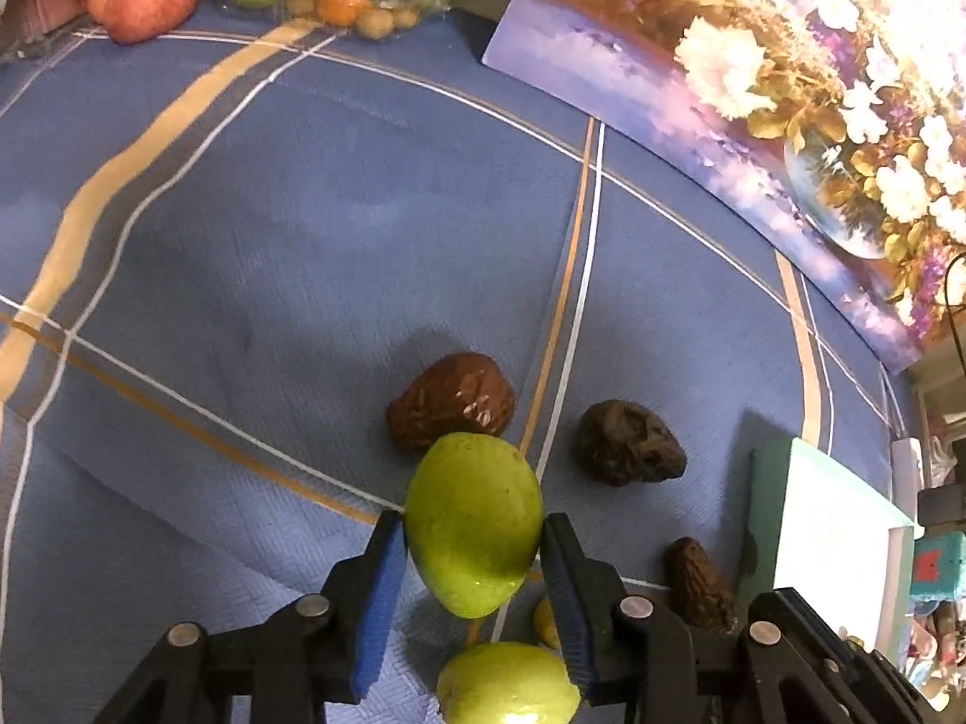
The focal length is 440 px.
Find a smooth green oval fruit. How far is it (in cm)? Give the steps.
Position in the image: (475, 495)
Opposite edges: (404, 514), (539, 537)
Size in the image = √((539 − 404)² + (537 − 514)²) = 137 px
Physical size ≈ 3.5 cm
Depth = focal length × physical size ÷ size in the image = 440 × 3.5 ÷ 137 = 11.2 cm
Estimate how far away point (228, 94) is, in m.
0.168
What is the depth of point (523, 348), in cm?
18.1
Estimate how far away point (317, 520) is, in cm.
13.9
